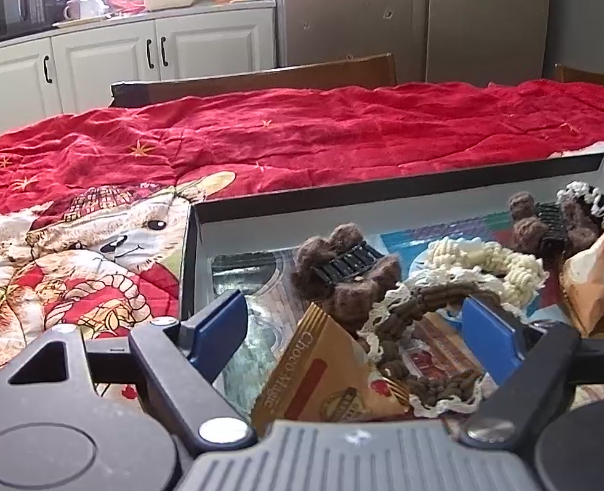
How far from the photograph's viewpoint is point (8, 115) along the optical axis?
63.72 inches

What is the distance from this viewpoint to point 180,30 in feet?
5.044

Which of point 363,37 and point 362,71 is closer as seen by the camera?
point 362,71

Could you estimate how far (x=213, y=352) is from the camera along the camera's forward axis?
123 millimetres

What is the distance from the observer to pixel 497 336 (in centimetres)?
10.9

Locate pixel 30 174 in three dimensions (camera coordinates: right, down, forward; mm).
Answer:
(-280, -63, 407)

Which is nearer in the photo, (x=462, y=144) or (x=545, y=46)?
(x=462, y=144)

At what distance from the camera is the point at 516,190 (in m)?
0.303

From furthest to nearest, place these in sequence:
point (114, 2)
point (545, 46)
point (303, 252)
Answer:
point (114, 2) > point (545, 46) > point (303, 252)

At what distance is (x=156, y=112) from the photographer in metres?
0.507

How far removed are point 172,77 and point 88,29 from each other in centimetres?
40.0

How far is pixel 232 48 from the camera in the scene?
159.2cm

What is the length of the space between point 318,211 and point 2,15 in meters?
1.901

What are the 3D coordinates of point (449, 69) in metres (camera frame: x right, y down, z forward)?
(0.473, -0.567, 1.351)

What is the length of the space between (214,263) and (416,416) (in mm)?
148

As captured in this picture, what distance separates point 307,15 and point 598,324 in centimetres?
126.4

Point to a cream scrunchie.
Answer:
[487, 261]

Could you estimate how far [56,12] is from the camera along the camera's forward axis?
1492mm

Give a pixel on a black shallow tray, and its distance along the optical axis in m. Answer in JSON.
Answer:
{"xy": [401, 190], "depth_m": 0.290}
